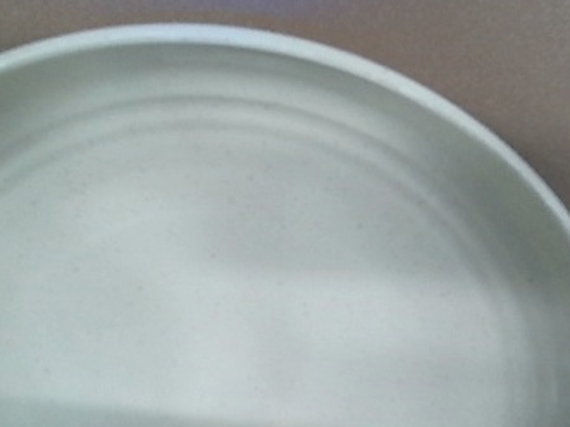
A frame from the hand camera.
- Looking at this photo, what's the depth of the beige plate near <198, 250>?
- ~15.8 centimeters.
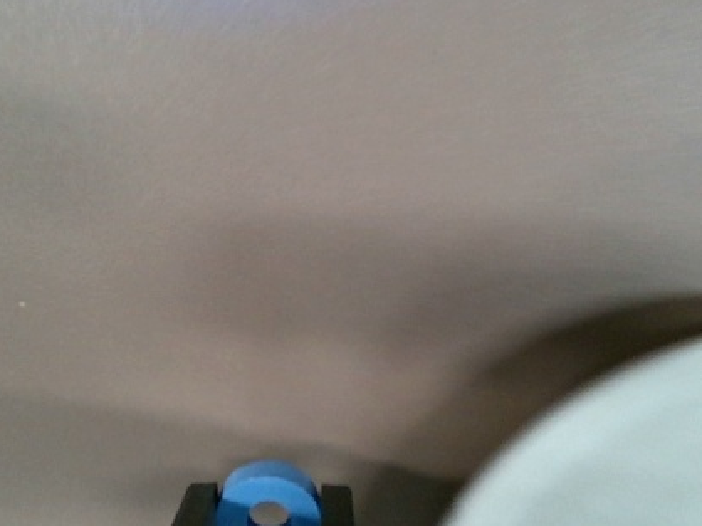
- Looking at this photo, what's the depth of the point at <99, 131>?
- ~15.4 centimeters.
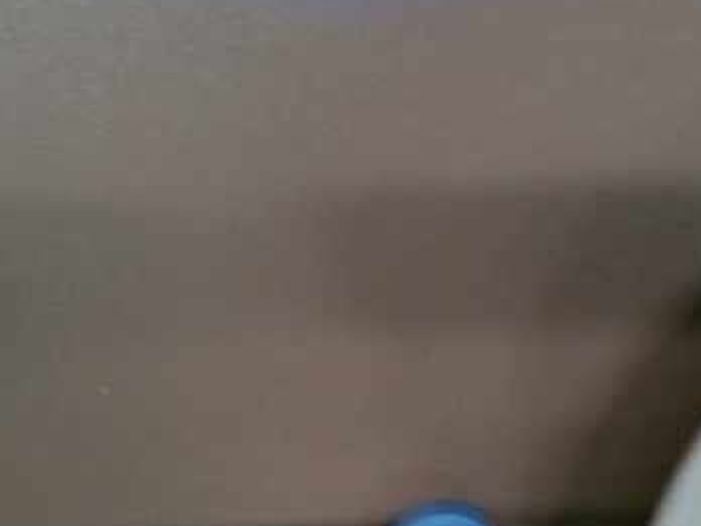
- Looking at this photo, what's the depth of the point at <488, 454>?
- ~17.2 centimeters.
